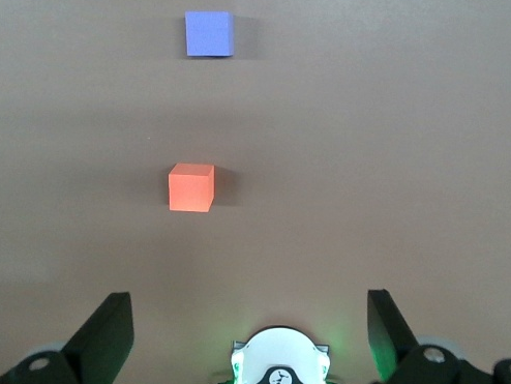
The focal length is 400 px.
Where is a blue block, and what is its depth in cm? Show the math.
Position in the image: (208, 28)
Edges: (186, 34), (233, 34)
Apparent size = 233 - 186 = 47 px
Actual size ~ 6.5 cm
Depth = focal length * actual size / apparent size = 400 * 6.5 / 47 = 55.3 cm
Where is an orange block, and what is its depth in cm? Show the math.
Position in the image: (189, 180)
Edges: (190, 210), (192, 163)
Apparent size = sqrt((192 - 190)**2 + (210 - 163)**2) = 47 px
Actual size ~ 7.7 cm
Depth = focal length * actual size / apparent size = 400 * 7.7 / 47 = 65.5 cm
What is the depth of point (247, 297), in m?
0.744
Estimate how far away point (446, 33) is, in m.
0.613
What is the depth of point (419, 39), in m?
0.617
